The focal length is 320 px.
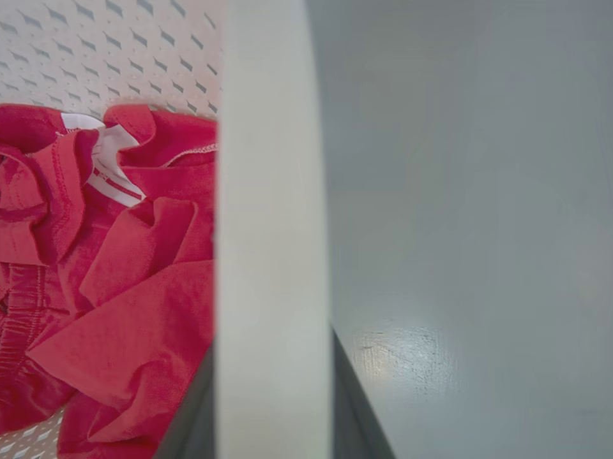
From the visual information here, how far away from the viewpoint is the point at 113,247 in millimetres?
139

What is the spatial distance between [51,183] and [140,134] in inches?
2.25

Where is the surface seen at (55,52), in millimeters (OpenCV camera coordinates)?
(-107, -76, 126)

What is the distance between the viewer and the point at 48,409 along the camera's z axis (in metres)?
0.15

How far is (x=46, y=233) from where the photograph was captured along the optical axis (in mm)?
150

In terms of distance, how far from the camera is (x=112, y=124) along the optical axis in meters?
0.15

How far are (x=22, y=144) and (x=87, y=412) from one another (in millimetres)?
145

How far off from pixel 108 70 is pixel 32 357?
0.15 m

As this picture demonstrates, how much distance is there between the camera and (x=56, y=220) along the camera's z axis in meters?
0.15

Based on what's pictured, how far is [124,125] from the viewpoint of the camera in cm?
14.0

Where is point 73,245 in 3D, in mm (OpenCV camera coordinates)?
(-120, 8, 150)

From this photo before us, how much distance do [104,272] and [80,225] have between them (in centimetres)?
2.8

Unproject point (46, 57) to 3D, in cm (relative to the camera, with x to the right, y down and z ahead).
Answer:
(-11.2, -7.5, 12.7)

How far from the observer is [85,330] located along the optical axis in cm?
13.8

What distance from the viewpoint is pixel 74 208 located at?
146mm

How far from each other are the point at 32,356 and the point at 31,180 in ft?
0.30

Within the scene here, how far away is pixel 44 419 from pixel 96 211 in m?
0.12

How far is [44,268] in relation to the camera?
0.493ft
